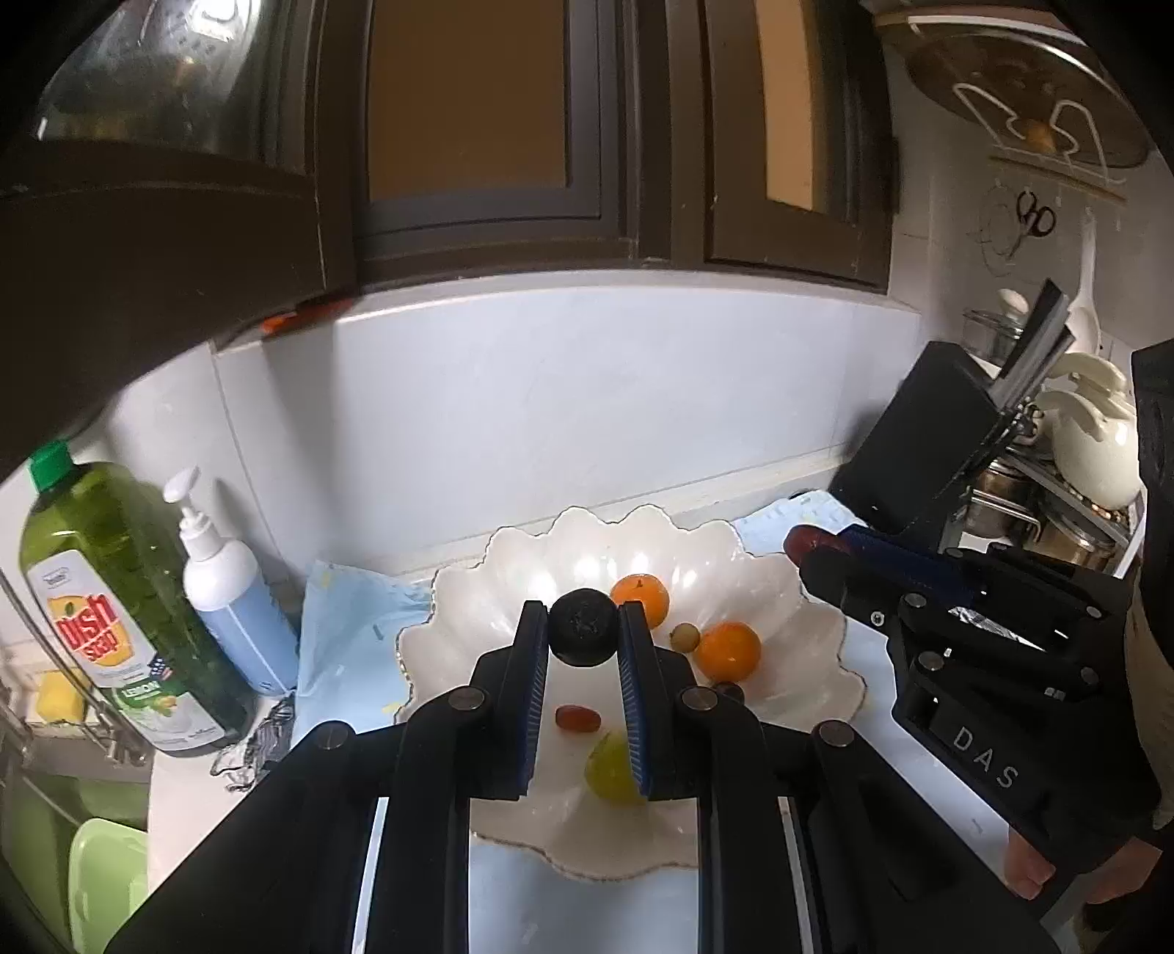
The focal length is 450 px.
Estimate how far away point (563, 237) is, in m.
0.393
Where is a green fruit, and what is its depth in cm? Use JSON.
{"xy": [609, 770], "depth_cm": 20.4}
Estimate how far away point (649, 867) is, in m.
0.146
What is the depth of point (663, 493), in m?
0.417
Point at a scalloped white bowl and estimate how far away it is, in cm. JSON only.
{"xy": [800, 684], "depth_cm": 25.4}
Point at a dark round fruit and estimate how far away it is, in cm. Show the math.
Location: (585, 617)
Endpoints: (583, 588), (583, 666)
Size in the image = 666 - 588 = 78 px
True size ~ 2.2 cm
Distance from the camera = focal length * true size / size in the image = 450 * 2.2 / 78 = 12.7 cm
